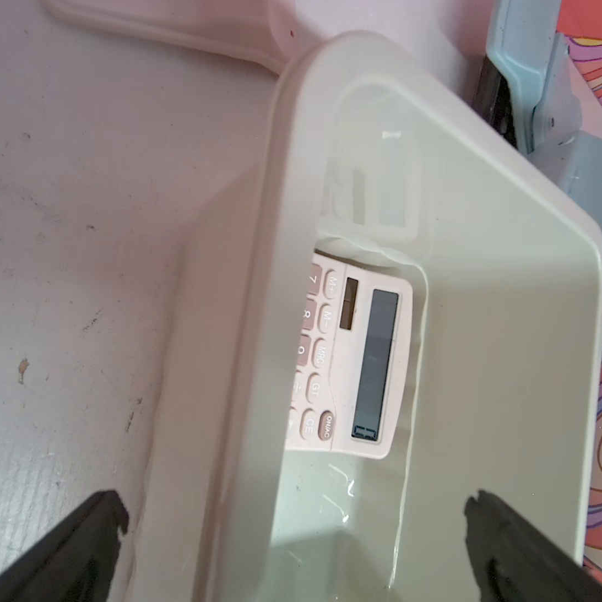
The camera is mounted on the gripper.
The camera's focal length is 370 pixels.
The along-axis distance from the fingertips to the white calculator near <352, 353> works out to 6 in.
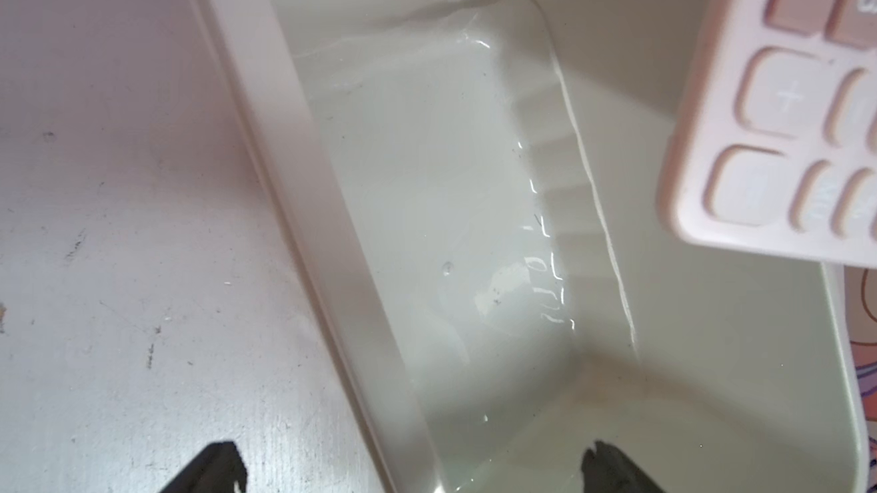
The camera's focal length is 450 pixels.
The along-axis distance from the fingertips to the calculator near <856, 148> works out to 2 in.
